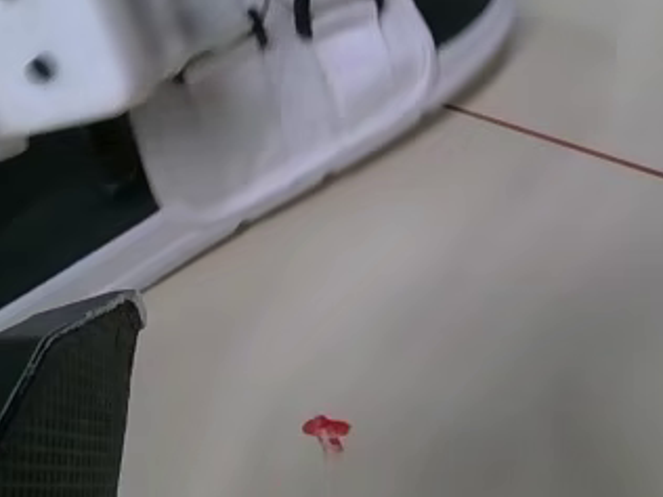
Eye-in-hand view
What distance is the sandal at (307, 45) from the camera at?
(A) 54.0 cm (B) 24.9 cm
(B)
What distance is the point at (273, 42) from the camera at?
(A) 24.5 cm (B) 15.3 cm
(A)
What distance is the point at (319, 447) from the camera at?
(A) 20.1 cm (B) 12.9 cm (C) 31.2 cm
(A)
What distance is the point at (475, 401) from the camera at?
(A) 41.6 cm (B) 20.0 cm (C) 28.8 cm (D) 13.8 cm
(B)
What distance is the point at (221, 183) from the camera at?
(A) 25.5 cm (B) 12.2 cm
(A)
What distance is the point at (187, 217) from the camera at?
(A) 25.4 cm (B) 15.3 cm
(A)
